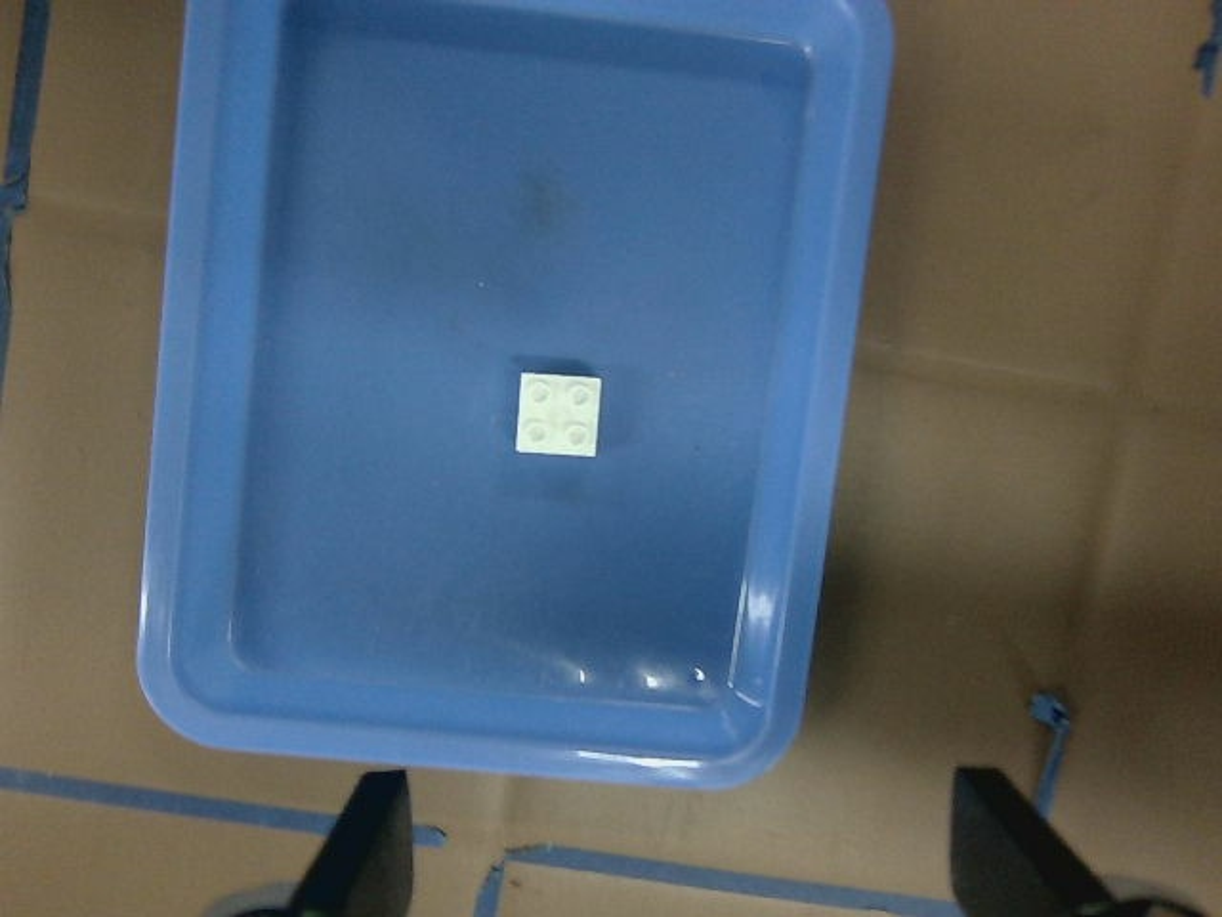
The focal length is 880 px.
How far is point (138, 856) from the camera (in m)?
0.40
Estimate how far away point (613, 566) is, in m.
0.40
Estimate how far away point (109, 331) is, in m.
0.38
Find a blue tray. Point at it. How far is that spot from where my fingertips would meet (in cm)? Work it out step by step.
Where the fingertips would meet: pixel (684, 778), depth ≈ 16.0 cm
Blue tray: pixel (443, 199), depth ≈ 37.5 cm
Forward = object depth - fingertip depth = 37.5 - 16.0 = 21.5 cm
Right of the fingertips ≈ -8.6 cm
Down from the fingertips ≈ -16.8 cm
Straight-line distance = √(forward² + right² + down²) = √(21.5² + (-8.6)² + (-16.8)²) = 28.6 cm
